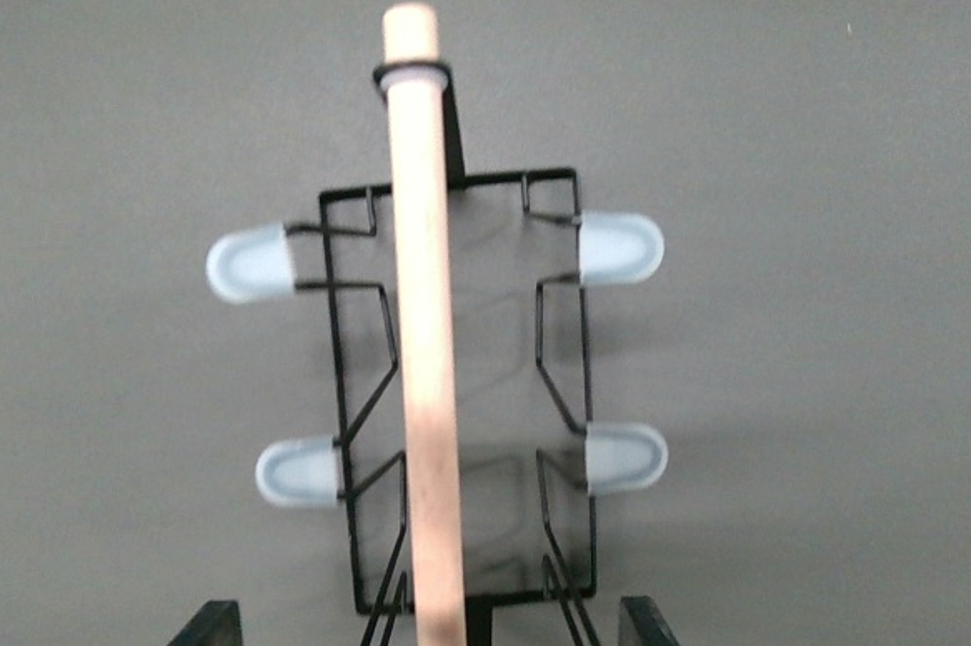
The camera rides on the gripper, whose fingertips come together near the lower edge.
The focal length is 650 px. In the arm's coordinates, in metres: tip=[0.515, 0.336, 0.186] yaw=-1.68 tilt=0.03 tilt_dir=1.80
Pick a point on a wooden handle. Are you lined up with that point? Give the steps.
Wooden handle: at (410, 27)
Where the gripper would land: (435, 628)
Error right in the image ~ -0.002 m
Error up in the image ~ 0.151 m
Image right, in the arm's axes = (cos(yaw), sin(yaw)) = (cos(-1.68), sin(-1.68)) = (-0.109, -0.994)
Image up, in the arm's axes = (-sin(yaw), cos(yaw)) = (0.994, -0.109)
Move = error right * image right + error up * image up = -0.002 * (-0.109, -0.994) + 0.151 * (0.994, -0.109) = (0.150, -0.014) m
Target = tip + move = (0.515, 0.336) + (0.150, -0.014) = (0.665, 0.322) m
Distance to move = sqrt(0.150**2 + (-0.014)**2) = 0.151 m
Lined up (within 0.02 m)? 0.151 >= 0.02, so no
